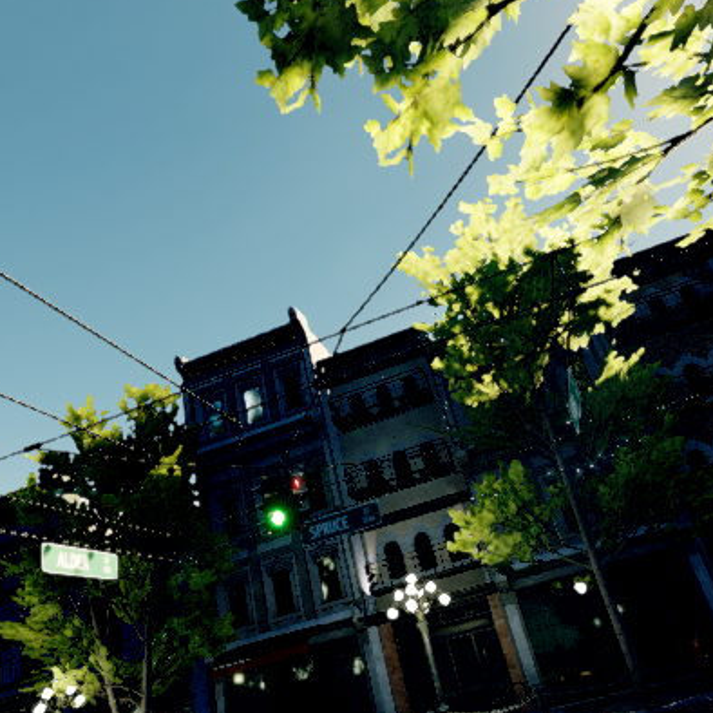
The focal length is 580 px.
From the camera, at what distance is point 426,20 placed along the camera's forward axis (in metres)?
2.11

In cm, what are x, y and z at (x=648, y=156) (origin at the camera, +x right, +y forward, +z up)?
(130, 262, 87)

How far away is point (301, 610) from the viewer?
17.6m

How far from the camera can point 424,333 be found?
1925 cm

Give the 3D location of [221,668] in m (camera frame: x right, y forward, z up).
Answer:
(-3.82, 15.79, -8.90)

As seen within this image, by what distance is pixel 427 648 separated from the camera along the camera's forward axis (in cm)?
1229

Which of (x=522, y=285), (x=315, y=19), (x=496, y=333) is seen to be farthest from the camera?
(x=496, y=333)

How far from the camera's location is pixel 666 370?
1721 centimetres

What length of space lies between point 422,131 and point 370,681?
17.1 m

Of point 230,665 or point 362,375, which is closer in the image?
point 230,665

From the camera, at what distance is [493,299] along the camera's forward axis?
12503 mm

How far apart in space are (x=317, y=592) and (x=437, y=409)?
7021 millimetres

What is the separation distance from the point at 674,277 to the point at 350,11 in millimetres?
19195

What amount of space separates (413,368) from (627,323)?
704 cm

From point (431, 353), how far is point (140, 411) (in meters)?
9.29

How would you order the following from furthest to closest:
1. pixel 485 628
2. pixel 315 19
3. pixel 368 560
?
pixel 368 560, pixel 485 628, pixel 315 19

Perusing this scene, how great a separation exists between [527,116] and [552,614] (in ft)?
53.0

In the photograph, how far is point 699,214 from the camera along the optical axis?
112 inches

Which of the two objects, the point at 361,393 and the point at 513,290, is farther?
the point at 361,393

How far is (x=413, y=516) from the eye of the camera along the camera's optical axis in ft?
58.5

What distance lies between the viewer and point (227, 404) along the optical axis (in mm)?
21582

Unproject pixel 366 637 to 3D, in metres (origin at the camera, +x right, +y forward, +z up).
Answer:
(0.29, 16.50, -8.41)

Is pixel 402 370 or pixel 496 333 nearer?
pixel 496 333
